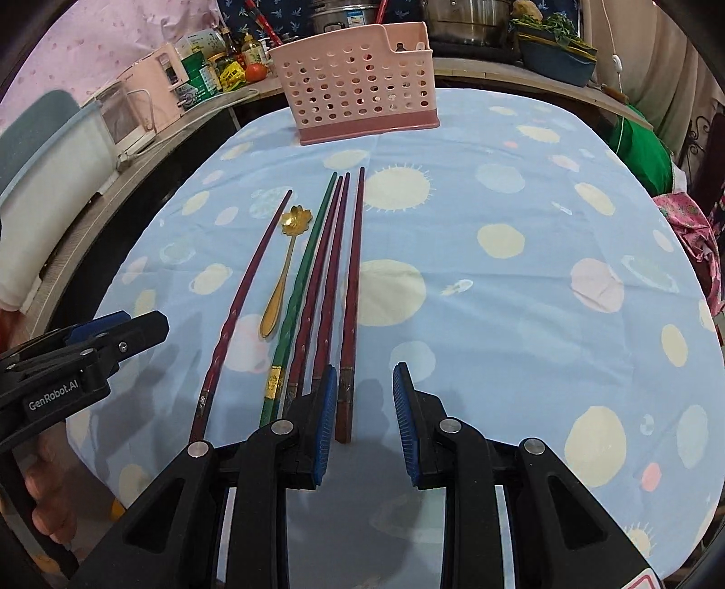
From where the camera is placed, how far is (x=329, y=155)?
0.29 meters

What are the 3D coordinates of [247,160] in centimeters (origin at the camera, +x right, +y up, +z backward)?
(-16.7, 20.6, -33.9)

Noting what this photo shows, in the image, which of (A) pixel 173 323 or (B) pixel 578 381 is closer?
(B) pixel 578 381

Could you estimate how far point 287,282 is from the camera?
194 mm

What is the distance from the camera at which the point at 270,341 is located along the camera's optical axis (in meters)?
0.17

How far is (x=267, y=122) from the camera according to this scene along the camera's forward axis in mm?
440

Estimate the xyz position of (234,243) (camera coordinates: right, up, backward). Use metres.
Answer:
(-0.118, 0.055, -0.232)

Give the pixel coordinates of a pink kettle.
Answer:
[166, 79]

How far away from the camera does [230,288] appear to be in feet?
0.66

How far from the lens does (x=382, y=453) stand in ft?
0.41

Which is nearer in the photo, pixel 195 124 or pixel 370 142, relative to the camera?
pixel 370 142

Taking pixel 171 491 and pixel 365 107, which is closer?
pixel 171 491

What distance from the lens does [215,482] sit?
5.9 centimetres

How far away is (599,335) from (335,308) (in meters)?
0.17

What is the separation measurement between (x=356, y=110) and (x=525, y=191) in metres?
0.22

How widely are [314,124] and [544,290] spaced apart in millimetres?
319

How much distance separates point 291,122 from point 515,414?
0.51m

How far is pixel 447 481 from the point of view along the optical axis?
6.4cm
